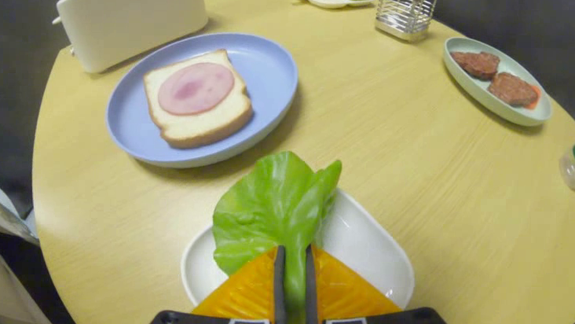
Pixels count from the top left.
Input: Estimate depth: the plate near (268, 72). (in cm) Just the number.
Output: 27.1
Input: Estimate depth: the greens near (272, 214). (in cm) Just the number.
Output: 15.3
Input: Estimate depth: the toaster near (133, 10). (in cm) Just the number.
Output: 25.1
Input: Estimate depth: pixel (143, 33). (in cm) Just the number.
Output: 29.3
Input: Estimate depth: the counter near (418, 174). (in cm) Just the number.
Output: 22.1
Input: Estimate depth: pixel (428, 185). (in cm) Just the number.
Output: 21.4
